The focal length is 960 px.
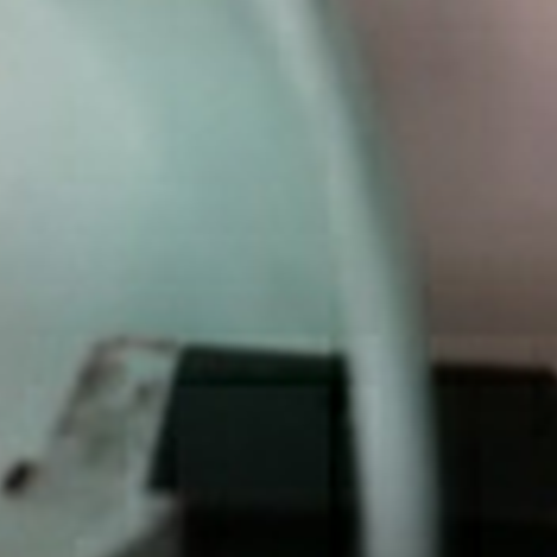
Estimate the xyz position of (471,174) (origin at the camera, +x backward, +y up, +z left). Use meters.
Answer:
(-0.138, 0.015, -0.028)

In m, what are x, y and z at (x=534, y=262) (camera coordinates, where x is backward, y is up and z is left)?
(-0.141, 0.002, -0.038)

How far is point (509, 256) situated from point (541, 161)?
0.015 meters

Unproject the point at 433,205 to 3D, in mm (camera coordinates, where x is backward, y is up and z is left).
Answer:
(-139, 11, -23)

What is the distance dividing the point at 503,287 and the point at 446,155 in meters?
0.022

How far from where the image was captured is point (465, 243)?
0.140 meters

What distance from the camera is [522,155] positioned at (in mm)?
138

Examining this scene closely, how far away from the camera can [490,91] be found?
0.449 ft

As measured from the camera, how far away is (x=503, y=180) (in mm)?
138

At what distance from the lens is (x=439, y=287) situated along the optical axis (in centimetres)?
14.1

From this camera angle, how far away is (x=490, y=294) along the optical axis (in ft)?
0.465

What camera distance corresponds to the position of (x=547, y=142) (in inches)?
5.42

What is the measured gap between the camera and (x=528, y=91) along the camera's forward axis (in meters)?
0.137

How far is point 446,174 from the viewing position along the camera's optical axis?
0.138 m
